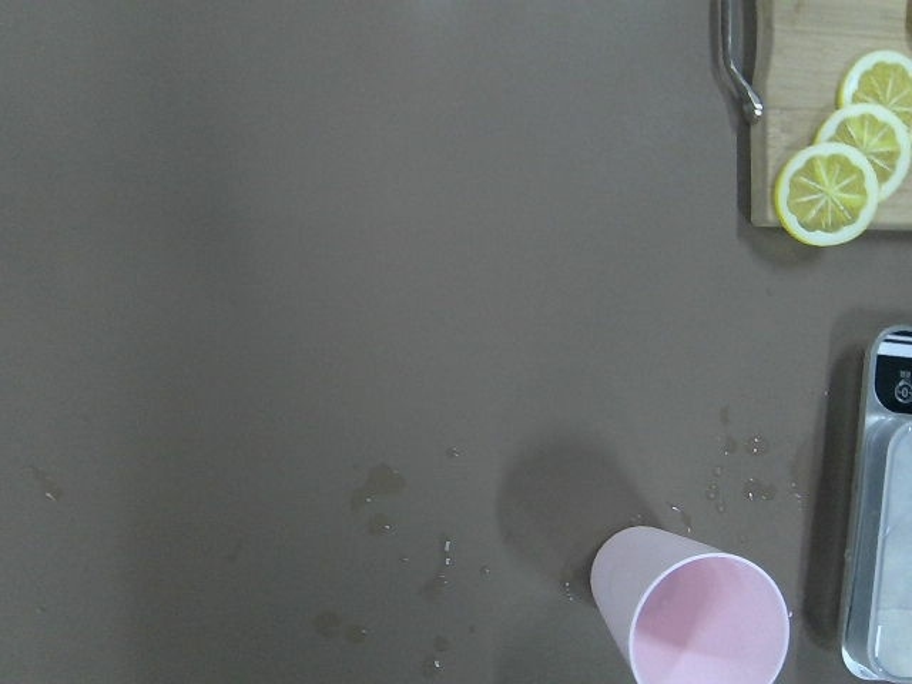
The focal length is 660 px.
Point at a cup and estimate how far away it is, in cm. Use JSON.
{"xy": [691, 613], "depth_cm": 36.5}
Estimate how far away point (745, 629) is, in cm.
32.5
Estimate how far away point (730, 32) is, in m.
0.379
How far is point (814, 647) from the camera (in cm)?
39.4
